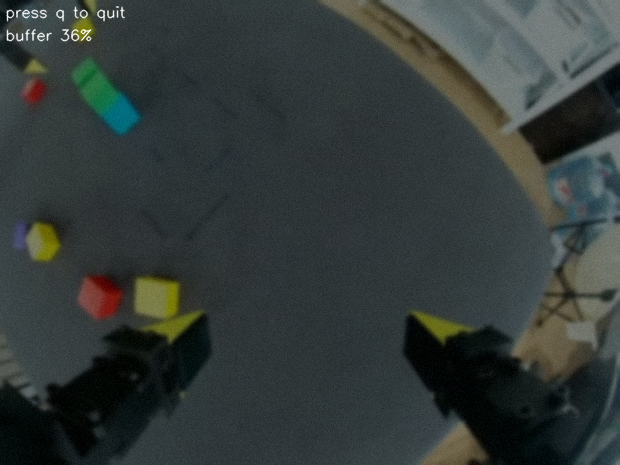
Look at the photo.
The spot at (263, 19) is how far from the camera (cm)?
26.6cm.
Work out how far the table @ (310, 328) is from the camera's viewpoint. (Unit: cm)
23.4cm.
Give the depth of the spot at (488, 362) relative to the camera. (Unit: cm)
6.2cm.
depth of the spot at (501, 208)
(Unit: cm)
27.0cm.
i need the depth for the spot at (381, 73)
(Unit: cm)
27.1cm.
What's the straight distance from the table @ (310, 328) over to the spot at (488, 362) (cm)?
18.5cm.
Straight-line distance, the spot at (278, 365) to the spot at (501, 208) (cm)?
30.3cm.
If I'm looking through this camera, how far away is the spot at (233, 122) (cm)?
24.6cm.
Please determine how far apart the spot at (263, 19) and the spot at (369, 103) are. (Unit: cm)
18.3cm.
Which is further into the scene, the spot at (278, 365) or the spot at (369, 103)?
The spot at (369, 103).
